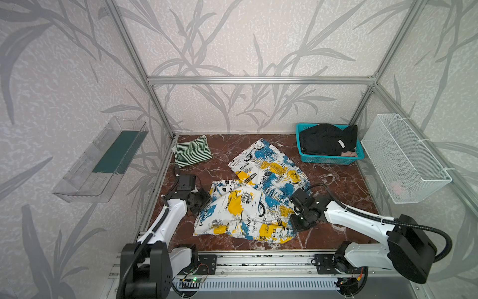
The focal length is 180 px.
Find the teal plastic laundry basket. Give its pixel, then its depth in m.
(345, 158), 1.027 m
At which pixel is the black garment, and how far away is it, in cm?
(318, 139), 107.9 cm
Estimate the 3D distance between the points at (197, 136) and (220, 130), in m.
0.157
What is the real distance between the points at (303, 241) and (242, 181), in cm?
40.0
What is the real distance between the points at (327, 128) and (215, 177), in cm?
73.6
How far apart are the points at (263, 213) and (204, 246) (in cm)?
30.4
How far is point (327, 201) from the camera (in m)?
0.602
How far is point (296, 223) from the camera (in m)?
0.738
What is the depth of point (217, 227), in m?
0.819
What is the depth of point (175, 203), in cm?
57.4
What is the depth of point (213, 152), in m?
1.145
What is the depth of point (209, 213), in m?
0.851
